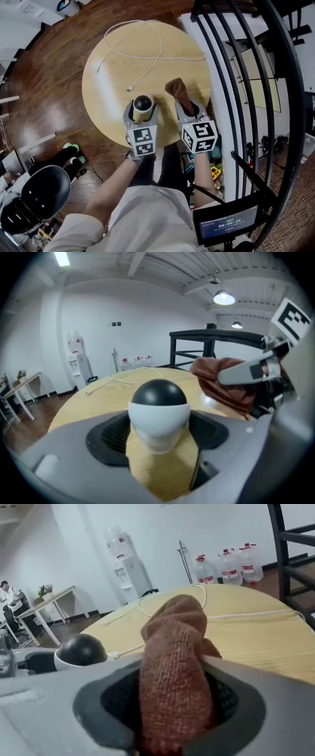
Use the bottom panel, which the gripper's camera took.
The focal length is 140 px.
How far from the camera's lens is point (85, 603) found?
2.643 m

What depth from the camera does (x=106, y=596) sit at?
2.171 m

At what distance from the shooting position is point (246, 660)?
0.180m

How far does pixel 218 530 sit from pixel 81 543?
1942 millimetres

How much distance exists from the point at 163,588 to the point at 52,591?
224.0 cm

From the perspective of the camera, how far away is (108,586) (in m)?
2.043

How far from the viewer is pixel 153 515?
141.5cm

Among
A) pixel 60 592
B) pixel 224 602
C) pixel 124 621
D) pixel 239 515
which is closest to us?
pixel 224 602

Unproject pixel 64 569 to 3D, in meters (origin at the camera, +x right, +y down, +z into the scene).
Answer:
(-1.752, -1.000, 2.243)

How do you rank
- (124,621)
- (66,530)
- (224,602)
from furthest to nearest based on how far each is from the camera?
(66,530) → (124,621) → (224,602)

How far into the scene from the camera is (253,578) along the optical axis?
58.61 inches

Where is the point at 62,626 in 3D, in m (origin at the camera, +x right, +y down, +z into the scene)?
(-2.065, 0.032, 2.922)

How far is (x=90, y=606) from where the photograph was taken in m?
2.636

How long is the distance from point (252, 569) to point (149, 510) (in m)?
1.525

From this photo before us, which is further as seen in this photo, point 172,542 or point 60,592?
point 60,592

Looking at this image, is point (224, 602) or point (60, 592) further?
point (60, 592)

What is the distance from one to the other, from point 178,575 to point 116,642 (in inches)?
68.31

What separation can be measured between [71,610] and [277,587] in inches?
142.22

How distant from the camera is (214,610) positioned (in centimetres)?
29.3

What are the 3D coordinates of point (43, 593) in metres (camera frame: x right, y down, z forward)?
(-2.110, -0.521, 2.242)

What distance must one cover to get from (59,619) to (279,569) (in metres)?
3.883

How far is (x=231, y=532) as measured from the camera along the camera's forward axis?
1330 mm

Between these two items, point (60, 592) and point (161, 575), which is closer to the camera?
point (161, 575)
